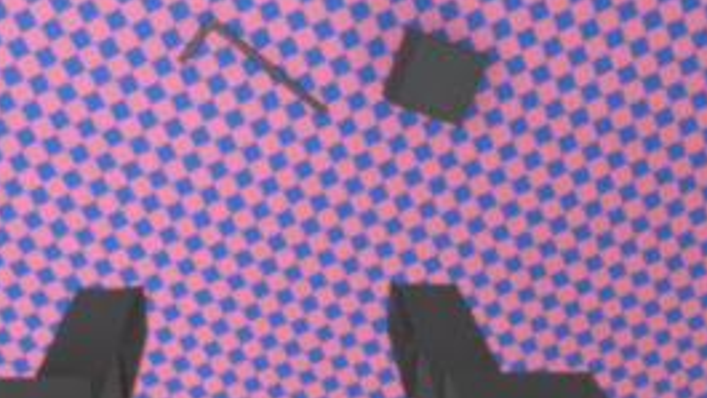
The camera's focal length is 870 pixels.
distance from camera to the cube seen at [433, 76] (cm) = 43.4
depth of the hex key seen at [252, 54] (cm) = 45.2
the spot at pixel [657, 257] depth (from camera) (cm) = 51.8
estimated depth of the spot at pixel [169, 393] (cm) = 50.2
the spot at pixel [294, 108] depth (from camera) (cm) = 46.7
